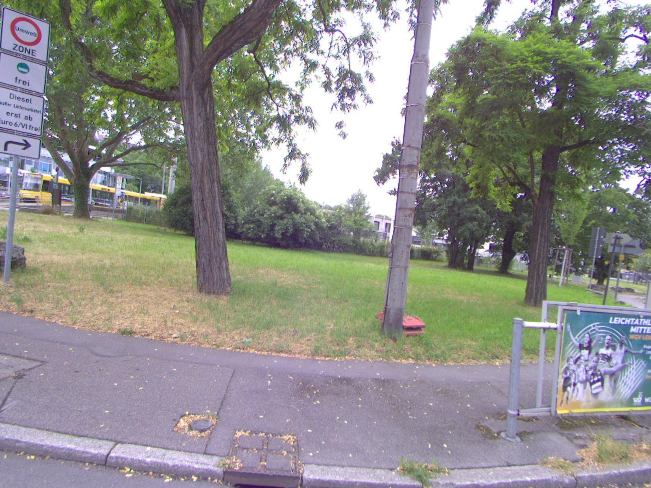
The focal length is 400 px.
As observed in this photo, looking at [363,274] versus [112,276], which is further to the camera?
[363,274]

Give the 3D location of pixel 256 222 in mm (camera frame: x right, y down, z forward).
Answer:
(-4307, -1276, 24893)

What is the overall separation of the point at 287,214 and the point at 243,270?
13635 mm

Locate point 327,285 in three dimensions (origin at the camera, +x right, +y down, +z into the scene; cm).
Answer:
(5, 100, 1007)

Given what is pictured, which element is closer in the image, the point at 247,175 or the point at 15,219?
the point at 15,219

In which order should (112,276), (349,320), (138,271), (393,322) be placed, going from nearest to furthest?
(393,322)
(349,320)
(112,276)
(138,271)

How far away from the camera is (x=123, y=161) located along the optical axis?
2513 cm

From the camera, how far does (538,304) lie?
436 inches

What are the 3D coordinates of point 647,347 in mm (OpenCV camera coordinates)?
(3033, 936, 3818)

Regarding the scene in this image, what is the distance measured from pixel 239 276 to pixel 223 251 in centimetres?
312

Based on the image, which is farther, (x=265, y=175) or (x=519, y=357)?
(x=265, y=175)

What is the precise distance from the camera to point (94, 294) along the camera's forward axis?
6263mm

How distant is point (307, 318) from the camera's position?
6372 mm

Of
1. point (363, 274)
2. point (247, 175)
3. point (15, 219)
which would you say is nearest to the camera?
point (363, 274)

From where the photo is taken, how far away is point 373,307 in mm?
7768

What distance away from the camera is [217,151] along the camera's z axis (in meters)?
6.91

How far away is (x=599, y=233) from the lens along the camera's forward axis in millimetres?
23476

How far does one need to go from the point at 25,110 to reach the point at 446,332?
7.17 m

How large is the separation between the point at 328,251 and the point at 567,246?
52.2 ft

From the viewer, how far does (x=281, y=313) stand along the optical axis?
21.0ft

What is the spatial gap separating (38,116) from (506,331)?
816 cm

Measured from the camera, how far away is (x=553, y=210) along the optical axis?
11.1 m

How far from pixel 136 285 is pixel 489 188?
39.0 ft
